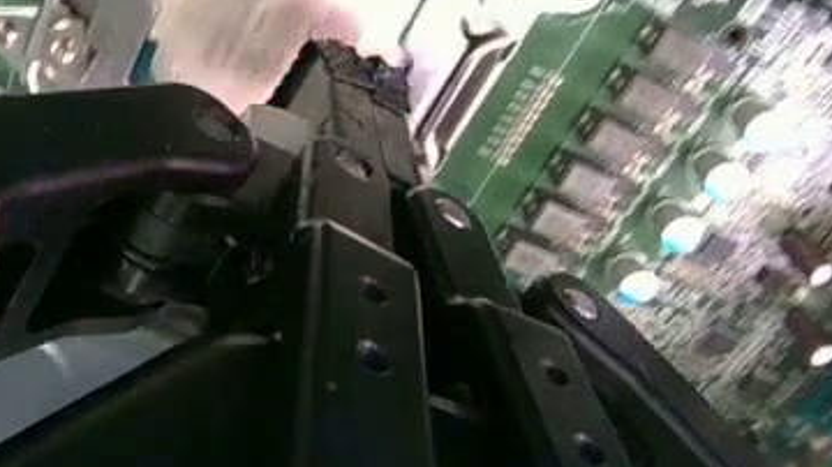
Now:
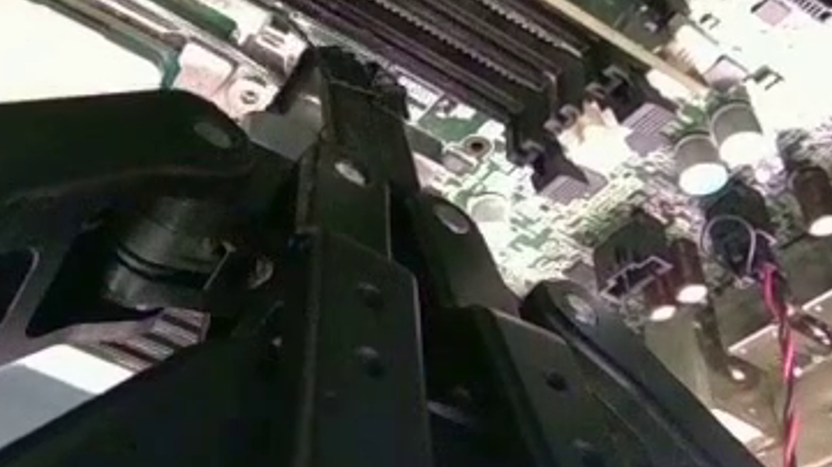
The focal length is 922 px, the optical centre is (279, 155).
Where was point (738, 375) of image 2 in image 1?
out of view
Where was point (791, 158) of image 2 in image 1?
out of view
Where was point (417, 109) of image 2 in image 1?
[673, 1]
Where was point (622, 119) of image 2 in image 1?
out of view
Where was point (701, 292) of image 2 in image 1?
out of view
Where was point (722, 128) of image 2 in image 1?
out of view
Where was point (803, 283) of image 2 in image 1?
out of view
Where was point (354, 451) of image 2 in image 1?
on the gripper
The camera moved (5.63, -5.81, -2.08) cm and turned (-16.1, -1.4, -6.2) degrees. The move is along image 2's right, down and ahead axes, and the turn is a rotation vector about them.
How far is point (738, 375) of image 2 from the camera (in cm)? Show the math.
In image 1: out of view, so can't triangulate
Estimated depth ≈ 18.9 cm
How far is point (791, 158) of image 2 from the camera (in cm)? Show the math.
In image 1: out of view, so can't triangulate
Estimated depth ≈ 17.1 cm
